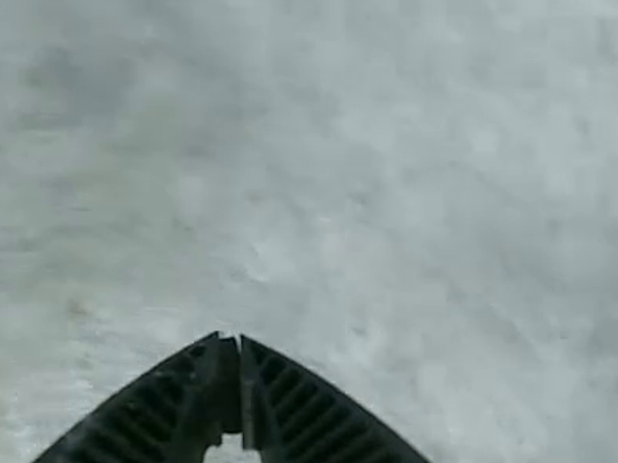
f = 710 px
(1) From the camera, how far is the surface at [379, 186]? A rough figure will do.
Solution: 18 cm
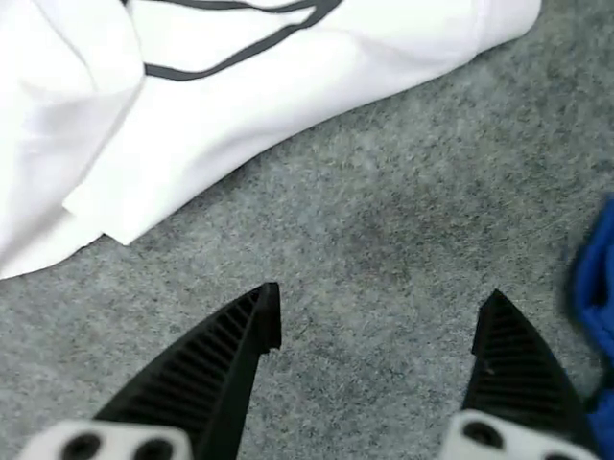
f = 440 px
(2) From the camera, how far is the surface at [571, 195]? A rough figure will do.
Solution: 15 cm
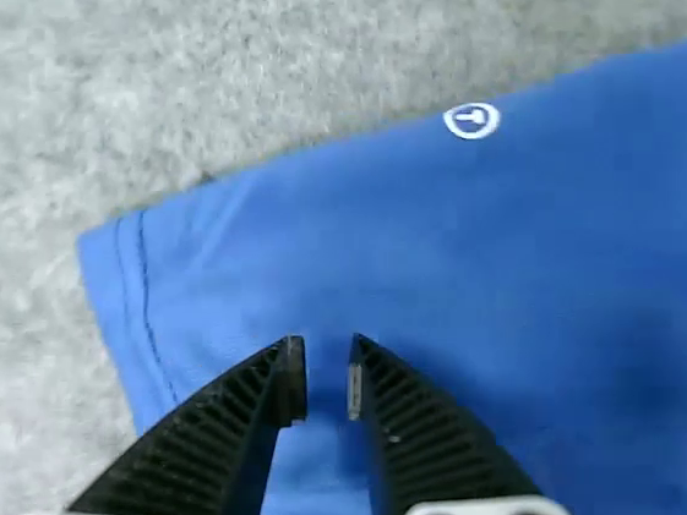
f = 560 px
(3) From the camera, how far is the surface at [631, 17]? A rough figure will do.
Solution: 14 cm
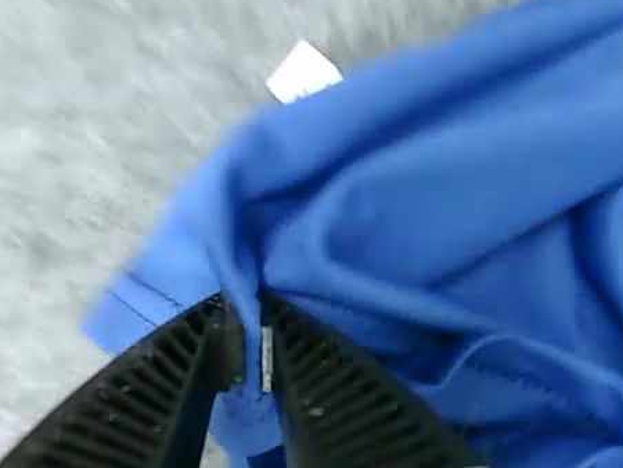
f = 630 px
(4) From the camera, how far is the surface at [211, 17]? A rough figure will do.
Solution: 15 cm
